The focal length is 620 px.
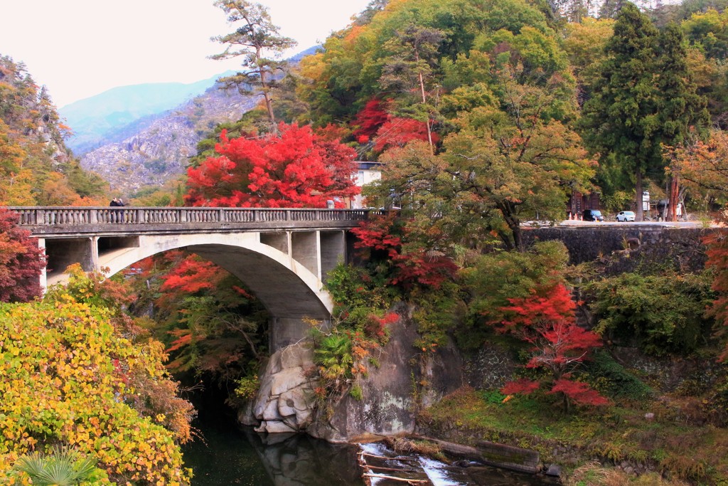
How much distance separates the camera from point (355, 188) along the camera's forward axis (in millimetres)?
26828

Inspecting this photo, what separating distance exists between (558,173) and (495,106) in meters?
10.8

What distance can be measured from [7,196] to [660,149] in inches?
1103

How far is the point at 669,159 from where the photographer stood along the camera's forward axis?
26.1 m

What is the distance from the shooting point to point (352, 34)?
48.9 m

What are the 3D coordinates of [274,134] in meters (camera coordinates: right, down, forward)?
(-4.51, -5.50, 31.44)

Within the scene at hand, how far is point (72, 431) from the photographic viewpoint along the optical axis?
33.0ft

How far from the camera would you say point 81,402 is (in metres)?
10.4

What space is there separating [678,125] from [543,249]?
9.90 m

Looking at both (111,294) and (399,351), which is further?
(399,351)

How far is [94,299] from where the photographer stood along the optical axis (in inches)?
529

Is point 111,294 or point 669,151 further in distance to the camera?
point 669,151

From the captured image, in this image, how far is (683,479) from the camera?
1525 centimetres

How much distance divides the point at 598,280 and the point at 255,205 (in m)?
13.1

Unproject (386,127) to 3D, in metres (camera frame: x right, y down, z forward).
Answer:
(1.26, -6.50, 35.06)

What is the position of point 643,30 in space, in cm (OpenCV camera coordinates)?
(1205, -913, 2678)

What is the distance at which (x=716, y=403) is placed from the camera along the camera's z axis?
17.0 metres

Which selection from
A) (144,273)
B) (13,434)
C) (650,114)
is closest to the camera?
(13,434)

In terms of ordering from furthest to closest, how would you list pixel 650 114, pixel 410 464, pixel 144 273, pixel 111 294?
pixel 144 273, pixel 650 114, pixel 410 464, pixel 111 294

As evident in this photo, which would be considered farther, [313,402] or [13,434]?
[313,402]

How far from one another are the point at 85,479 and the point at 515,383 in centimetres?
1343

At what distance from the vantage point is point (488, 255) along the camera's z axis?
22.3 meters

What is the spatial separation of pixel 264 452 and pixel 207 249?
6980mm
